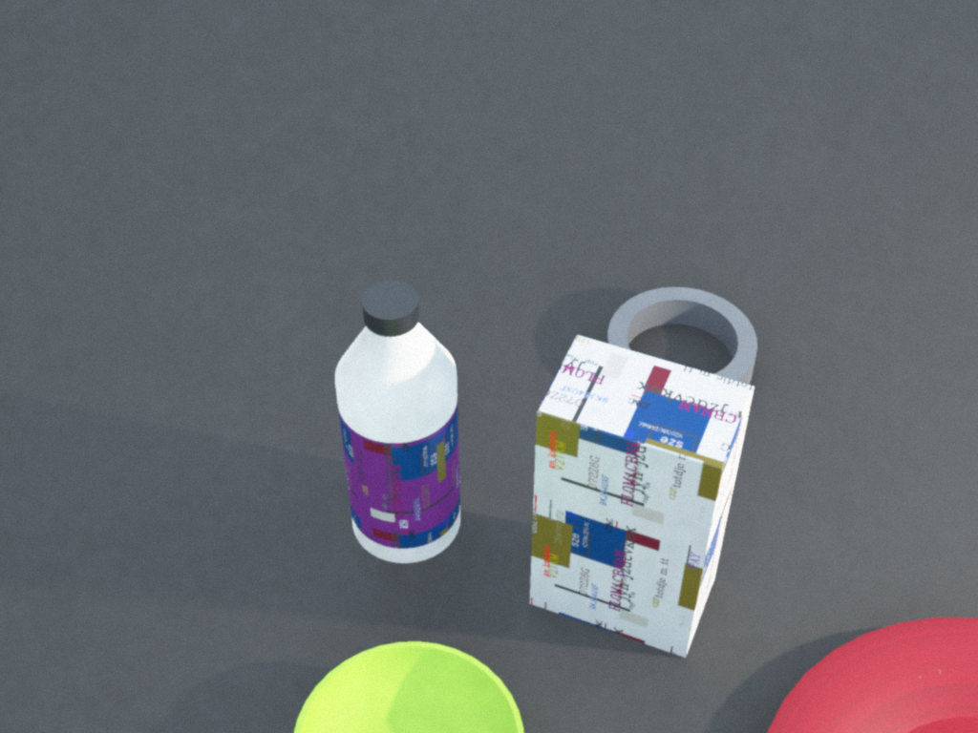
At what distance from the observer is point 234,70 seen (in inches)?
47.14

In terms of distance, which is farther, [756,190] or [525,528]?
[756,190]

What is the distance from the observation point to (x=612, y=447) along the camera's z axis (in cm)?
68.8

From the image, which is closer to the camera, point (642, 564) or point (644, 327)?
point (642, 564)

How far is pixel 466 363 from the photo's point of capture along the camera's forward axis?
95.6cm

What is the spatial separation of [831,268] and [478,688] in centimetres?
44.8

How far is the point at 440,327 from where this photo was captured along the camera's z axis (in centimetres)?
98.0

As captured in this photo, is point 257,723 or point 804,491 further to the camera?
point 804,491

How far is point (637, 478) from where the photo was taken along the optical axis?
0.698 meters

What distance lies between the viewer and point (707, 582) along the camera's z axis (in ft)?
2.574

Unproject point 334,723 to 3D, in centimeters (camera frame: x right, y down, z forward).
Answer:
(-8.4, 19.6, 75.1)

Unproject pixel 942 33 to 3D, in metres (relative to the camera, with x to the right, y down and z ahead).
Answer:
(0.408, -0.300, 1.234)

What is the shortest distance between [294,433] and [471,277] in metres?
0.191

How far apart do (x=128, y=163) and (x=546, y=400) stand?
0.552 meters

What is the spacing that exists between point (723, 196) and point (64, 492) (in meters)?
0.543

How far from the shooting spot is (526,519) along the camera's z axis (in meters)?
0.863

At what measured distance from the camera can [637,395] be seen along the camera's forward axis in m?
0.699

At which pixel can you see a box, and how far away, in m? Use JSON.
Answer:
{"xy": [633, 491], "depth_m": 0.706}
